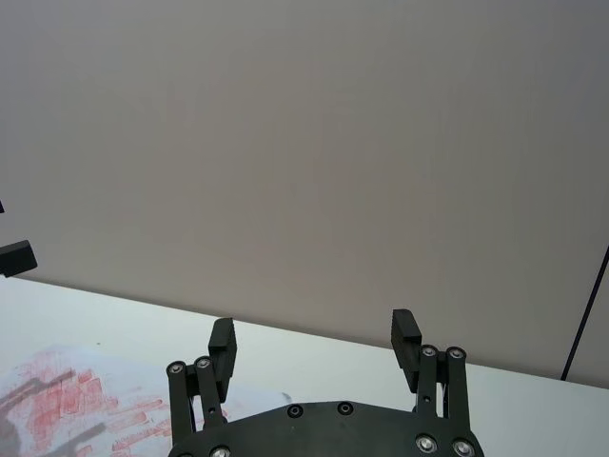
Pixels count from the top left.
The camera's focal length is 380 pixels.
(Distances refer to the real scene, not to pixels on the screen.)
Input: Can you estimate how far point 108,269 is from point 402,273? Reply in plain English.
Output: Between point 402,273 and point 108,269, the distance is 14.4 inches.
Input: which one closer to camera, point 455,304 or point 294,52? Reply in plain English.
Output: Of point 455,304 and point 294,52, the camera is closer to point 294,52.
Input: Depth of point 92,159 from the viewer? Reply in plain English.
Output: The distance between the lens and point 92,159 is 16.7 inches.
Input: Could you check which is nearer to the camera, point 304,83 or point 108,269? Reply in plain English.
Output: Between point 108,269 and point 304,83, the nearer to the camera turns out to be point 304,83.
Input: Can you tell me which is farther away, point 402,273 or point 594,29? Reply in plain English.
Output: Of the two, point 402,273 and point 594,29, the farther is point 402,273.
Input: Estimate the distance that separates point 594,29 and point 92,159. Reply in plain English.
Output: The straight-line distance between point 594,29 and point 92,159 is 19.0 inches.
